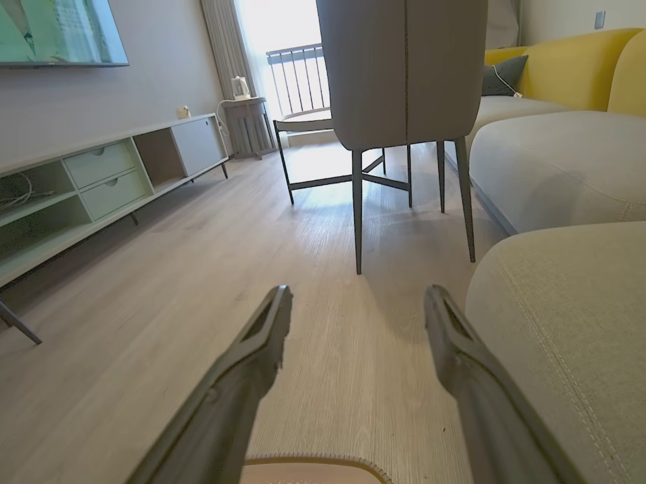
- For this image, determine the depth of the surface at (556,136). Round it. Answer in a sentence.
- The depth is 1.0 m.
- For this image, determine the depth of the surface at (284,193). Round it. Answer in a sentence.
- The depth is 2.3 m.
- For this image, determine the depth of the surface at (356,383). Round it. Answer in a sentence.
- The depth is 0.7 m.
